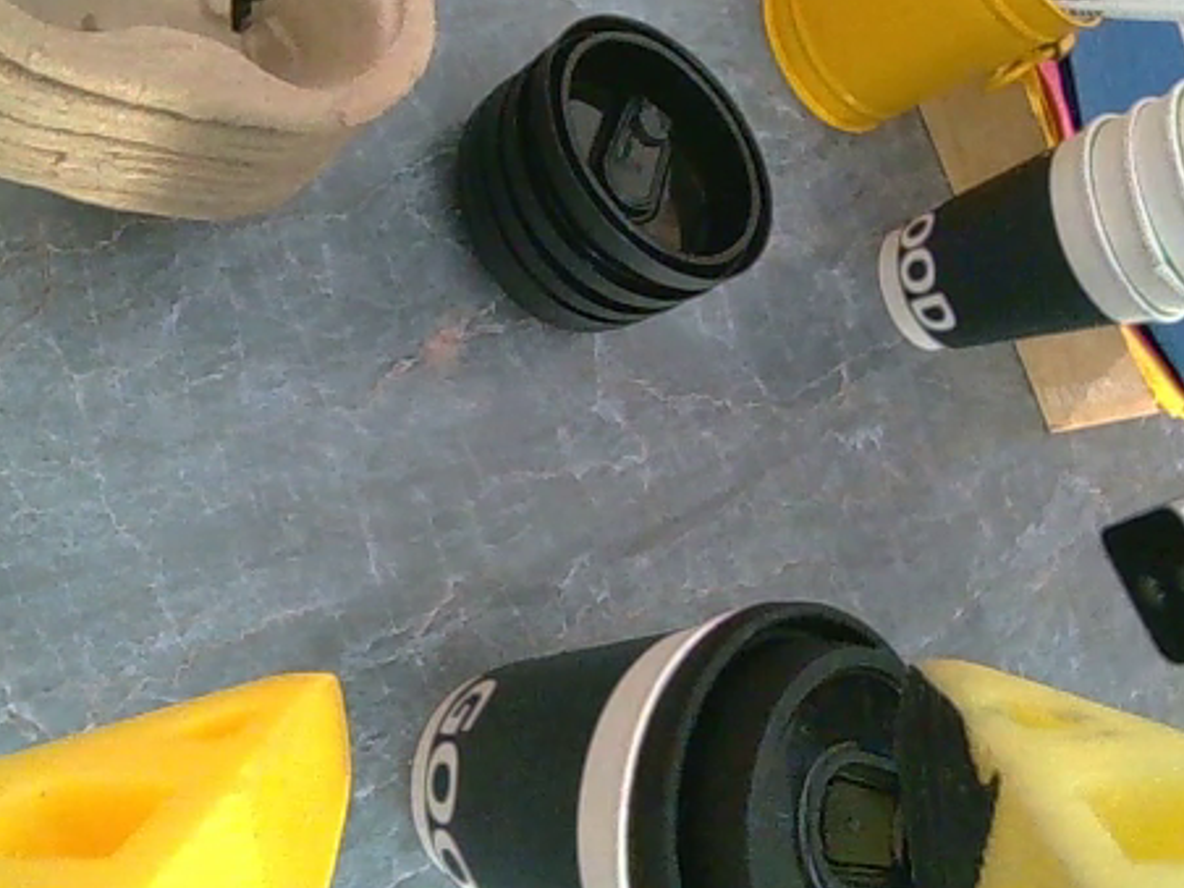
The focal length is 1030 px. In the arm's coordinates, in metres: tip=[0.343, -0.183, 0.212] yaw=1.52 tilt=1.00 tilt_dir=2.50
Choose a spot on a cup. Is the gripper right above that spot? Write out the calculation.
Cup: at (674, 800)
Going straight down, the gripper lands at: (70, 700)
Gap right in the picture ≈ 0.080 m
Gap up in the picture ≈ -0.018 m
Picture right, in the arm's axes = (cos(yaw), sin(yaw)) = (cos(1.52), sin(1.52)) = (0.051, 0.999)
Picture up, in the arm's axes = (-sin(yaw), cos(yaw)) = (-0.999, 0.051)
Move = gap right × picture right + gap up × picture up = 0.080 × (0.051, 0.999) + (-0.018) × (-0.999, 0.051) = (0.022, 0.079) m
Target = tip + move = (0.343, -0.183) + (0.022, 0.079) = (0.365, -0.104) m
Length of the move = √(0.022² + 0.079²) = 0.082 m
Lined up (within 0.02 m)? 0.082 ≥ 0.02, so no
